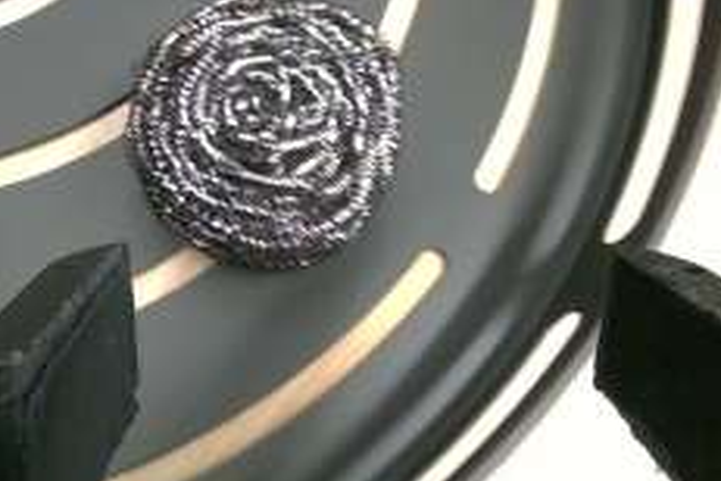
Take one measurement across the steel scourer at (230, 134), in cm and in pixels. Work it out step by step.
True span: about 5.6 cm
Edge pixels: (126, 134), (401, 134)
Span in the image = 401 - 126 = 275 px
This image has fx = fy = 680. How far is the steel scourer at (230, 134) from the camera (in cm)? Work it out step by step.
Distance = focal length * true span / span in the image = 680 * 5.6 / 275 = 13.8 cm
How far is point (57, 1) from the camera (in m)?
0.175
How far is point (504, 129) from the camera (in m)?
0.183
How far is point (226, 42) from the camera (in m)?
0.137
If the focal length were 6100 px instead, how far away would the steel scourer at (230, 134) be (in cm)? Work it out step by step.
Distance = focal length * true span / span in the image = 6100 * 5.6 / 275 = 124.2 cm
